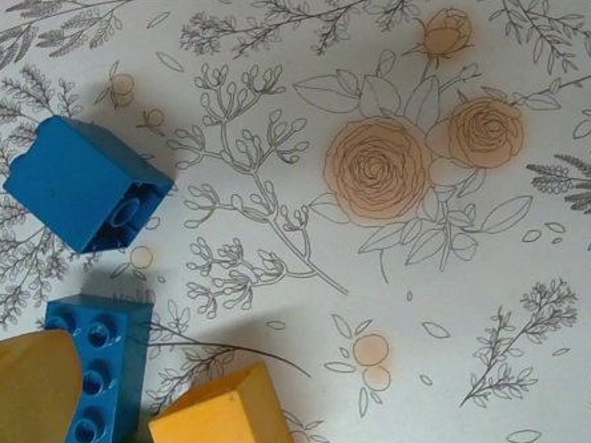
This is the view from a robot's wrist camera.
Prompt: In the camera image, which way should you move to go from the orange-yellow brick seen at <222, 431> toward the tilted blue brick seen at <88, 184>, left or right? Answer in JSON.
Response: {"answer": "left"}

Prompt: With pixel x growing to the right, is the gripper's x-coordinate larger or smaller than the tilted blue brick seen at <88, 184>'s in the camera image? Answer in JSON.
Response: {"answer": "larger"}

